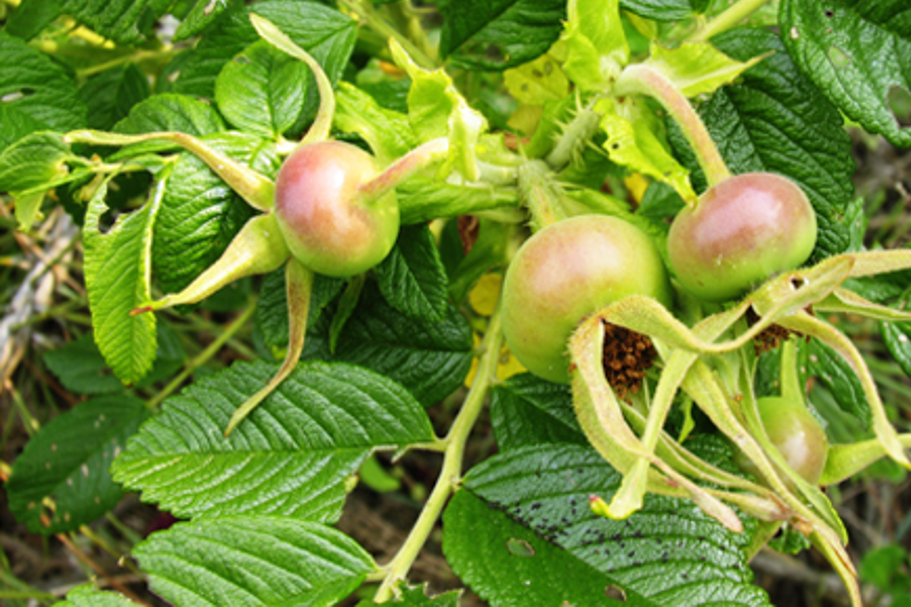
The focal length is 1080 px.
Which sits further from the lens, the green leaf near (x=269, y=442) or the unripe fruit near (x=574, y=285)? green leaf
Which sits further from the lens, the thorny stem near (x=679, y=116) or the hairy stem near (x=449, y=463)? hairy stem
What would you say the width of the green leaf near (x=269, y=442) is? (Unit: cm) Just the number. 2.2
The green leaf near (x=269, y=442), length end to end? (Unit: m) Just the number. 0.046
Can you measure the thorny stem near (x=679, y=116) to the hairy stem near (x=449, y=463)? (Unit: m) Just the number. 0.064
